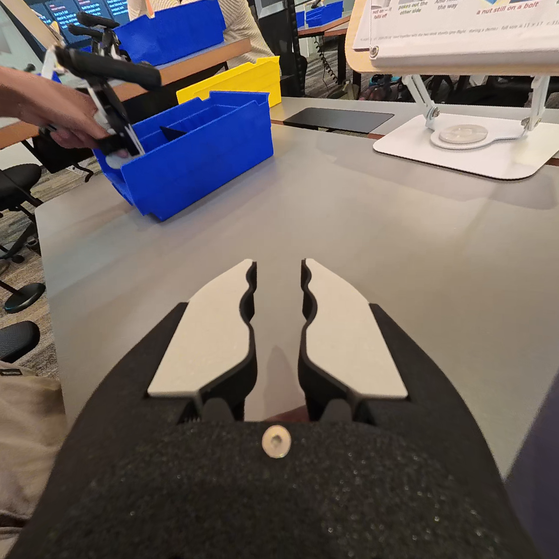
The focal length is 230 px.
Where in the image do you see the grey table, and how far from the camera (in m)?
(378,242), 0.274 m

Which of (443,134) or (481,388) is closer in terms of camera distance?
(481,388)

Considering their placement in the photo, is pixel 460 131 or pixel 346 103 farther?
pixel 346 103

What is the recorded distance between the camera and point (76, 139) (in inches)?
14.98

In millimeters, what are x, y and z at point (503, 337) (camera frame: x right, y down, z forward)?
(174, 45, 183)

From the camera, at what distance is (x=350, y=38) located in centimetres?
33.8

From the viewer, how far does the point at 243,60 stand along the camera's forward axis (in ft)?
2.825

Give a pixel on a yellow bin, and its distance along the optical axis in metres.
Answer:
[239,80], 0.606 metres

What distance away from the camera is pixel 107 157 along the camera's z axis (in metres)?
0.403

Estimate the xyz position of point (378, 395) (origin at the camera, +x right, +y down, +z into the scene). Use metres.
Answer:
(0.026, 0.031, 0.062)

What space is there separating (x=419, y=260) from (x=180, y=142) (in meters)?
0.365

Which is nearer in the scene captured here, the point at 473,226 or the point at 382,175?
the point at 473,226

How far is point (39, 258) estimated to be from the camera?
6.291ft

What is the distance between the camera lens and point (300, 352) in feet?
0.249

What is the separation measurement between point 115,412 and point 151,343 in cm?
2.2

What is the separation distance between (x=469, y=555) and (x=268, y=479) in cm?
3.3

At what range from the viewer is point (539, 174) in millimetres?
289

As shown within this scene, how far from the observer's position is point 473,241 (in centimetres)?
24.7

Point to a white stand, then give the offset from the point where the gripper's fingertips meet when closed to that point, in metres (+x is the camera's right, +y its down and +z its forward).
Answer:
[453, 151], offset (0.263, -0.183, 0.210)

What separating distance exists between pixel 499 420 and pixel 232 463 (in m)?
0.193
